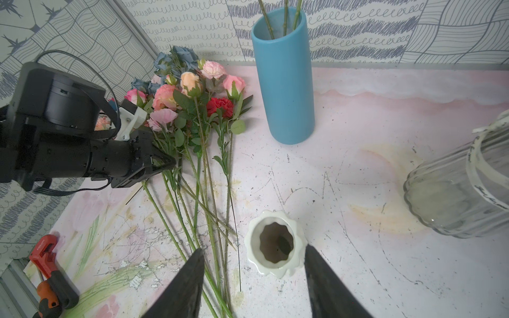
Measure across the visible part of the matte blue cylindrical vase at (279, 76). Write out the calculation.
Real size ≈ 7.9 cm
Edges: (259, 79), (311, 72)
Size in the image = sqrt((311 - 259)^2 + (79 - 72)^2) = 52 px
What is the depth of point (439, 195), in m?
0.221
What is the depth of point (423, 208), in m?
0.251
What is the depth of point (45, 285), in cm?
39.4
